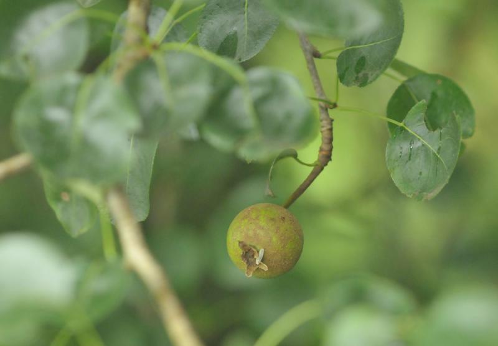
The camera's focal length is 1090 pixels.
Input: I need the depth offset of the thin twig at pixel (323, 121) relative to the green leaf at pixel (77, 127), please. (Unit: cm)
Output: 8.0 centimetres
Input: I need the depth offset of the unripe fruit at pixel (264, 240) relative to the point at (255, 121), please. (Unit: cm)
Output: 6.9 centimetres
Input: I need the depth offset of the point at (140, 198) relative to the point at (136, 74), please. (Unit: cm)
Output: 6.4 centimetres
